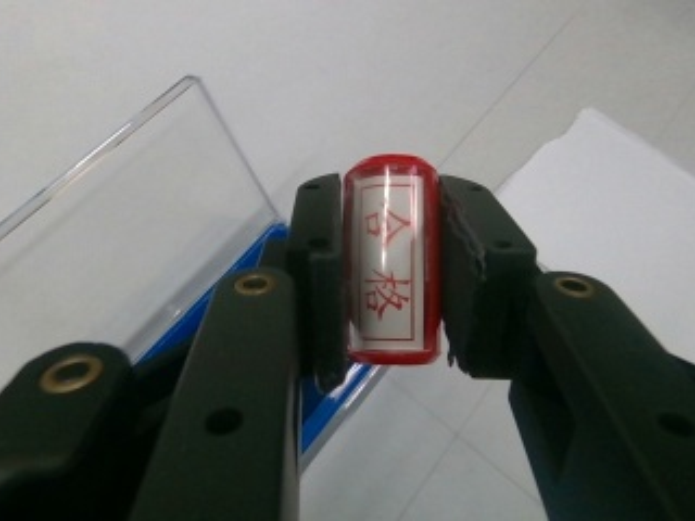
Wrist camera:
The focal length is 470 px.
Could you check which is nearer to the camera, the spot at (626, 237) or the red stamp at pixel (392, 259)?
red stamp at pixel (392, 259)
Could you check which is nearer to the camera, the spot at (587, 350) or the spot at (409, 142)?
spot at (587, 350)
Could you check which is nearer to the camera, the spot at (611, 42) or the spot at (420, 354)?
spot at (420, 354)
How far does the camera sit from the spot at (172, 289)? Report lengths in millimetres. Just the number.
240
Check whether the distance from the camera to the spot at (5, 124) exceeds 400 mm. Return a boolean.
false
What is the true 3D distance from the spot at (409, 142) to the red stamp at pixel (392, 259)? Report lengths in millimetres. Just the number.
194
